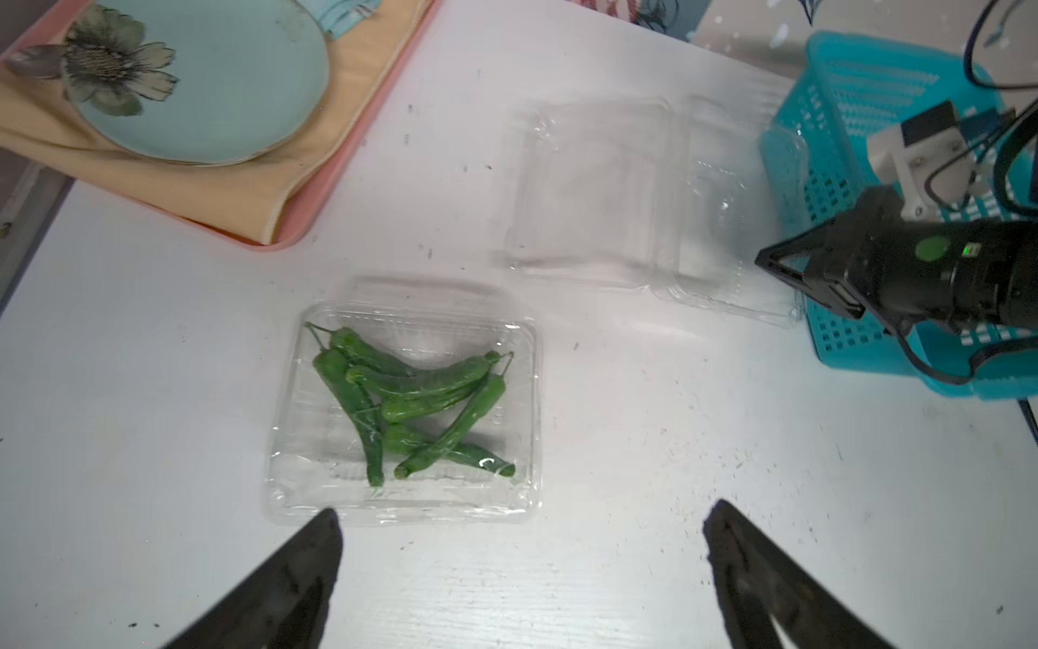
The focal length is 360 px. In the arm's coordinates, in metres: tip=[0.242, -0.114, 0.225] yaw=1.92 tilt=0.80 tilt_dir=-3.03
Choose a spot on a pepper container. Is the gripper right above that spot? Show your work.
Pepper container: pixel (405, 509)
Where the gripper would land: (454, 467)
Error right in the image ≈ -0.036 m
Error up in the image ≈ -0.027 m
Image right, in the arm's axes = (cos(yaw), sin(yaw)) = (cos(1.92), sin(1.92)) = (-0.342, 0.940)
Image up, in the arm's axes = (-sin(yaw), cos(yaw)) = (-0.940, -0.342)
Move = error right × image right + error up × image up = -0.036 × (-0.342, 0.940) + (-0.027) × (-0.940, -0.342) = (0.038, -0.025) m
Target = tip + move = (0.242, -0.114) + (0.038, -0.025) = (0.280, -0.139) m
Distance to move = √(0.038² + (-0.025)²) = 0.045 m
Lined up (within 0.02 m)? 0.045 ≥ 0.02, so no
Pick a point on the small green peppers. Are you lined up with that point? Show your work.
Small green peppers: pixel (405, 393)
Where the gripper would land: (454, 467)
Error right in the image ≈ -0.041 m
Error up in the image ≈ 0.051 m
Image right, in the arm's axes = (cos(yaw), sin(yaw)) = (cos(1.92), sin(1.92)) = (-0.342, 0.940)
Image up, in the arm's axes = (-sin(yaw), cos(yaw)) = (-0.940, -0.342)
Move = error right × image right + error up × image up = -0.041 × (-0.342, 0.940) + 0.051 × (-0.940, -0.342) = (-0.034, -0.056) m
Target = tip + move = (0.242, -0.114) + (-0.034, -0.056) = (0.208, -0.170) m
Distance to move = √((-0.034)² + (-0.056)²) = 0.066 m
Lined up (within 0.02 m)? 0.066 ≥ 0.02, so no
